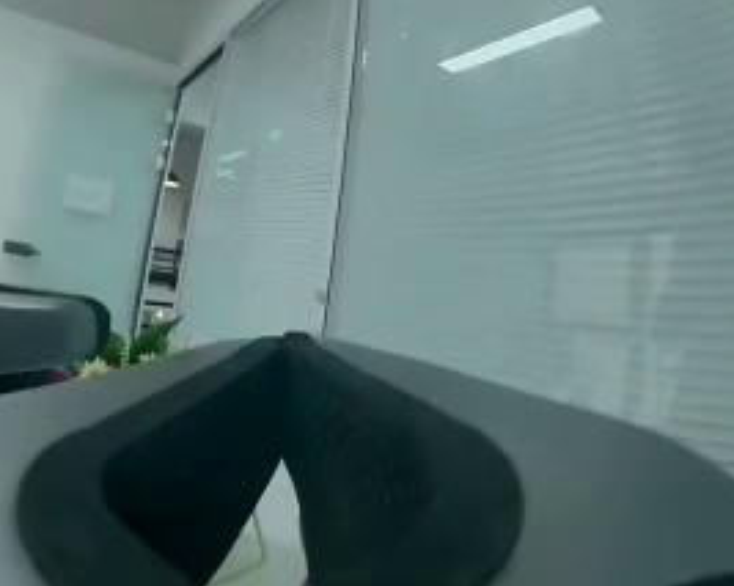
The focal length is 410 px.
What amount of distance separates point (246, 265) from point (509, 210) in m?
0.922

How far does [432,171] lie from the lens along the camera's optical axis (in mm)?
824

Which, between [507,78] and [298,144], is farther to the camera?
[298,144]

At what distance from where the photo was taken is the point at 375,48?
0.935 metres

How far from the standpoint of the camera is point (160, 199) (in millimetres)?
2445

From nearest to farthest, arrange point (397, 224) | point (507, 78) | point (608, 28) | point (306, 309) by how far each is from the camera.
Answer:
point (608, 28) → point (507, 78) → point (397, 224) → point (306, 309)

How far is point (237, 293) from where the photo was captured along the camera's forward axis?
1403mm

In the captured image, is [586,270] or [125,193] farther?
[125,193]

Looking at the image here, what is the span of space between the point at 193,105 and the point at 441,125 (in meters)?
2.213

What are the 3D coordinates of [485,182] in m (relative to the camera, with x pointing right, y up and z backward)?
(0.218, 0.187, -0.738)

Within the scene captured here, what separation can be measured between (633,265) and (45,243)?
9.066 ft

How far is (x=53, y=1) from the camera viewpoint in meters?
1.795

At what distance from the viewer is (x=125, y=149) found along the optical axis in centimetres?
230.7

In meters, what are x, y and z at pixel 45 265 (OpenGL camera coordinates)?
(-1.918, 0.029, -2.113)

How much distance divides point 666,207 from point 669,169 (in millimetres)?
52

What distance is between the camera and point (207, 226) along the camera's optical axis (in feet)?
5.479

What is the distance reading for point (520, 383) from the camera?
0.700 meters

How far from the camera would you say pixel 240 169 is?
1466 mm

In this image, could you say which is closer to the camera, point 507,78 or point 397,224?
point 507,78

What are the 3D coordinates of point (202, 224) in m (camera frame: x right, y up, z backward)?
(-0.718, 0.273, -1.722)

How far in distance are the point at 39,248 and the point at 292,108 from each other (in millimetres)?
1977

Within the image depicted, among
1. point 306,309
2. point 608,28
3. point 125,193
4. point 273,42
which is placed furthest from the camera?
point 125,193

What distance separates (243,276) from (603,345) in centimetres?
108.3
